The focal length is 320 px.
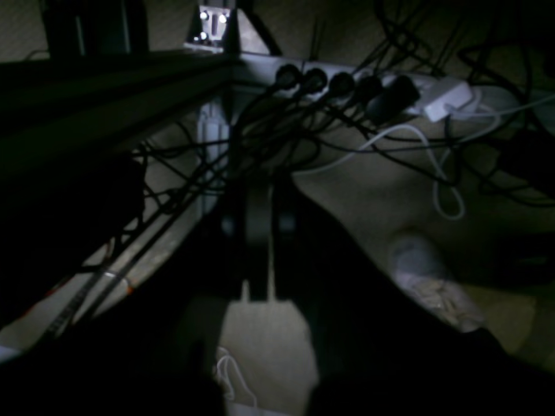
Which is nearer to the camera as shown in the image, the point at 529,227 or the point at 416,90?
the point at 416,90

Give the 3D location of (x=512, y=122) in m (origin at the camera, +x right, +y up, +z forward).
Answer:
(0.382, 0.140, 0.526)

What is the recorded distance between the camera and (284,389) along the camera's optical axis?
89.8cm

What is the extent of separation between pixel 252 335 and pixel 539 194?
2.266 ft

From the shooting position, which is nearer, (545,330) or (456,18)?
(456,18)

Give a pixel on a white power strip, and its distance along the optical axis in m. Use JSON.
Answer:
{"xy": [402, 74], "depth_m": 0.443}

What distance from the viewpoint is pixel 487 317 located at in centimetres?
75.4

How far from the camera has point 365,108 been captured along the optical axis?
1.512ft

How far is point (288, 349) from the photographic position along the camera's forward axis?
2.698 feet

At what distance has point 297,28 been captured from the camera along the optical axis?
0.511 meters

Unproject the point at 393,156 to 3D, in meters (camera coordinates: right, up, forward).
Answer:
(0.217, 0.096, 0.601)

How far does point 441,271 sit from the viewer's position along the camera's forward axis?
0.639m

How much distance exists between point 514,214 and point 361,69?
0.429 metres

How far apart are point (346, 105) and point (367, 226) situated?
0.938 feet

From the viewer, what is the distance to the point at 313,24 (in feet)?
1.659

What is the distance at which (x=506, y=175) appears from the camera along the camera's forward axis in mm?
594

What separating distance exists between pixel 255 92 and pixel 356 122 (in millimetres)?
187
